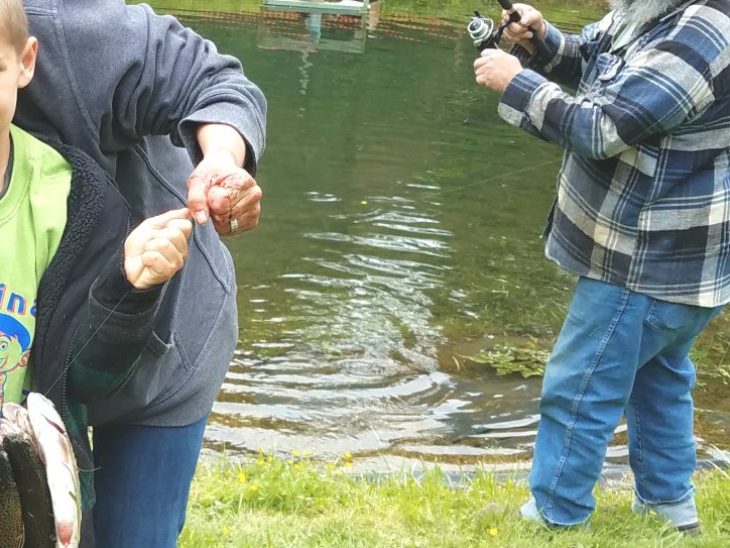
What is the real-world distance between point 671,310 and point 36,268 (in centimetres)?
306

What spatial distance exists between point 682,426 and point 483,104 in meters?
10.1

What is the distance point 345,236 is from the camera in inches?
397

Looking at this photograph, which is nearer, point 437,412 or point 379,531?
point 379,531

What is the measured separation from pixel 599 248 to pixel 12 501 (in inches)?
124

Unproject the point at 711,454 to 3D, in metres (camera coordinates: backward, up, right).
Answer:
(-6.90, -0.91, 1.72)

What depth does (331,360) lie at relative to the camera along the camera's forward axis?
7.89 m

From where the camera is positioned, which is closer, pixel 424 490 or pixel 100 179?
pixel 100 179

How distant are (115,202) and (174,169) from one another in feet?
1.28

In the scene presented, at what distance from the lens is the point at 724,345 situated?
8474 millimetres

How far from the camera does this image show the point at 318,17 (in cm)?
1951

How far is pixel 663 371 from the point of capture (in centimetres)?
521

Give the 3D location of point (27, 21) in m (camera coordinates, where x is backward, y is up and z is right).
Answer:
(-2.37, 0.47, -0.63)

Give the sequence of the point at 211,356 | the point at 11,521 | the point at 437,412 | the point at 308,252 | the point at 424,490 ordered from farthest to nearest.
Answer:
the point at 308,252
the point at 437,412
the point at 424,490
the point at 211,356
the point at 11,521

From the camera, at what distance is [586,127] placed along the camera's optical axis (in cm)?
470

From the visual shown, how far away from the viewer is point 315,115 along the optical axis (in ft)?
45.1

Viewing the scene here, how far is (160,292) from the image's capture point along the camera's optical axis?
222 centimetres

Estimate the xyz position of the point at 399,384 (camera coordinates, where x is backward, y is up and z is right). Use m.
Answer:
(-7.67, -0.64, 0.19)

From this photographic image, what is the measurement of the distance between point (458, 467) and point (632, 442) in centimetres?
141

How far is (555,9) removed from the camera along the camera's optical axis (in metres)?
22.1

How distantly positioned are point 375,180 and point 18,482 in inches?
379

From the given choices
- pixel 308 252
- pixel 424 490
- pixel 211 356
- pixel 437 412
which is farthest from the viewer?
pixel 308 252
